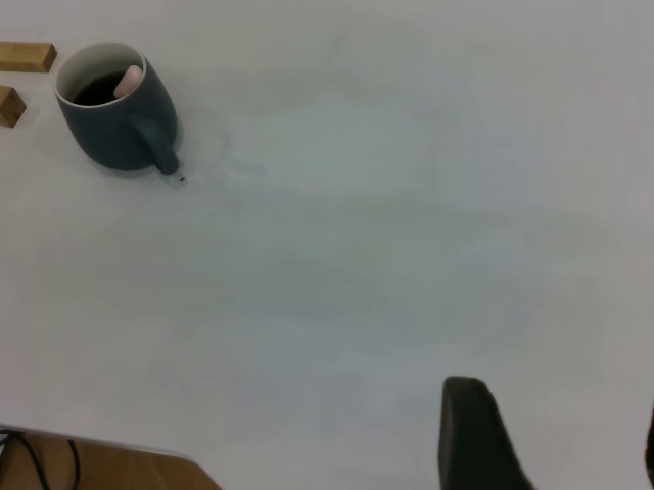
[INFO] sensor-to-point at (96, 80) distance: 57.6 centimeters
[INFO] the point at (549, 123)-the point at (69, 337) closer to camera: the point at (69, 337)
[INFO] Euclidean distance the point at (96, 80) to the point at (549, 123): 43.1 centimeters
[INFO] the point at (84, 136) depth from viewpoint: 56.8 centimeters
[INFO] the point at (272, 432) distance to camera: 47.6 centimeters
